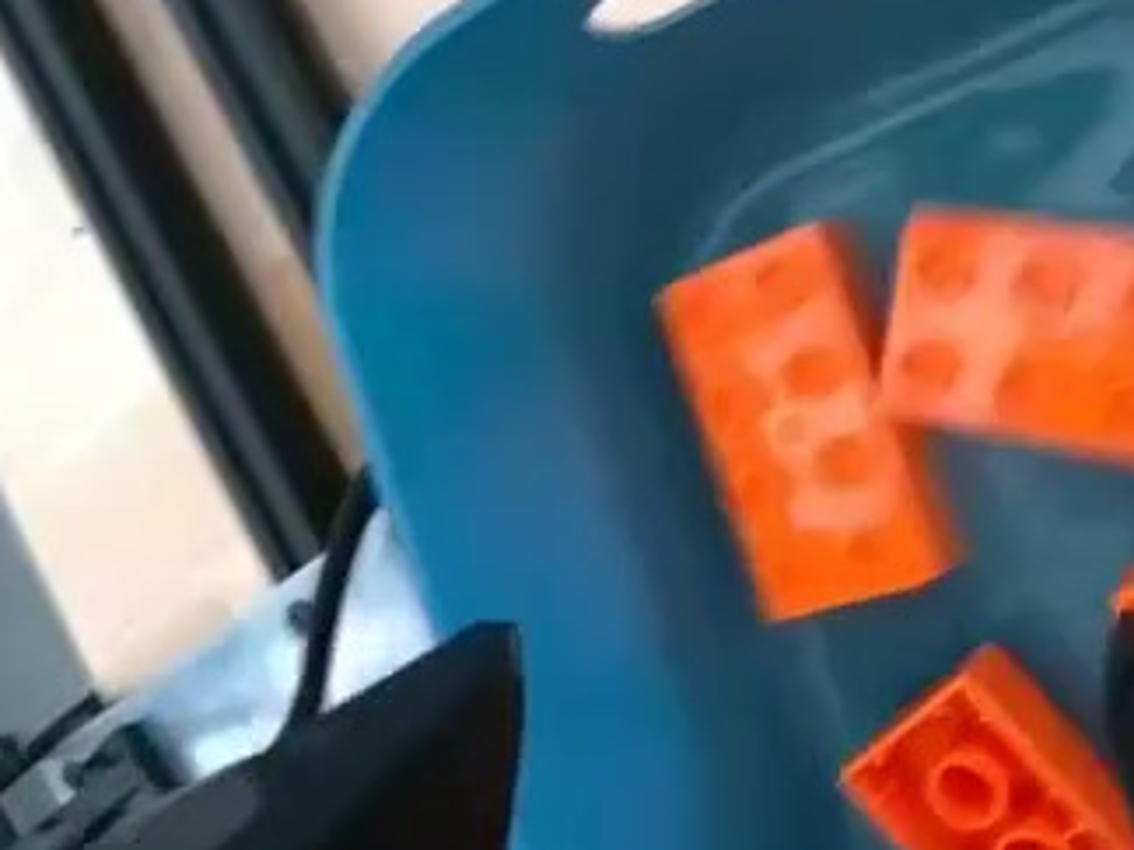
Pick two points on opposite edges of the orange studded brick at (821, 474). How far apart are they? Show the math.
Real span ≈ 6.3 cm
Endpoints: (743, 252), (865, 595)
Span in pixels = √((865 − 743)² + (595 − 252)²) = 364 px
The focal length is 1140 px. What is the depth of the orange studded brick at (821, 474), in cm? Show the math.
Depth = focal length × real span / span in pixels = 1140 × 6.3 / 364 = 19.7 cm
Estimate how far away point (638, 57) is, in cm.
16.5
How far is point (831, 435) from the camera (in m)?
0.195
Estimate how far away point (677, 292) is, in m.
0.200
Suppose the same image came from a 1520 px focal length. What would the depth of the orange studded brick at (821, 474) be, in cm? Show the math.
Depth = focal length × real span / span in pixels = 1520 × 6.3 / 364 = 26.3 cm
